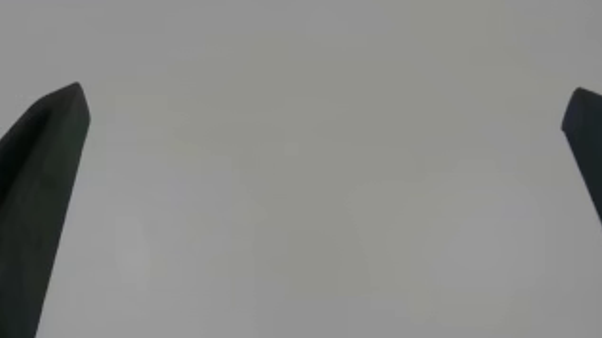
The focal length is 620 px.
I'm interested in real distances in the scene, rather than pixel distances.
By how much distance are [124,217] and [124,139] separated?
0.052m

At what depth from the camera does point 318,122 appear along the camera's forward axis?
1.081ft

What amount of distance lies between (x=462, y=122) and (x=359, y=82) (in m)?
0.062

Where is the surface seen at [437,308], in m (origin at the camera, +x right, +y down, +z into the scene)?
(0.056, 0.057, 0.257)

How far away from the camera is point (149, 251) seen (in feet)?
0.893

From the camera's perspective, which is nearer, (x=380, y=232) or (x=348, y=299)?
(x=348, y=299)

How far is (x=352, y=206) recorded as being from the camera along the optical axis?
0.957ft

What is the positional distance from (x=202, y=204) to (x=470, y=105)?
157 millimetres

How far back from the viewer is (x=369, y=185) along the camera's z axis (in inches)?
11.82

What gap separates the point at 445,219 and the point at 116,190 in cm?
15.7

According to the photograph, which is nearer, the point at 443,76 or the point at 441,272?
the point at 441,272

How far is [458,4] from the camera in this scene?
16.13 inches

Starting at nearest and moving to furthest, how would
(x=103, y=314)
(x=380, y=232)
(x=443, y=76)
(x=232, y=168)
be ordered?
(x=103, y=314) < (x=380, y=232) < (x=232, y=168) < (x=443, y=76)

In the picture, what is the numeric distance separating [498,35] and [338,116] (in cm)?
13.0

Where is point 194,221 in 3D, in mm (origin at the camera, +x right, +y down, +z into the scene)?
(-49, 24, 284)

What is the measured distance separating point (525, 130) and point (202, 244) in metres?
0.179

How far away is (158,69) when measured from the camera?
0.359 m

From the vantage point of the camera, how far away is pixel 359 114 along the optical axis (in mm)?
335

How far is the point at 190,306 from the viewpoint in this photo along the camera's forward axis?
255 mm

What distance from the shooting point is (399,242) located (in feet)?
0.913

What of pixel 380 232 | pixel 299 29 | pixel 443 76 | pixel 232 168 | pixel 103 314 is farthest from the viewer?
pixel 299 29

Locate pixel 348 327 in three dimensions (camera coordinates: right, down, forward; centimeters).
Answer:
(1.9, 6.3, 25.0)

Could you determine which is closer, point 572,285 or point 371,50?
point 572,285
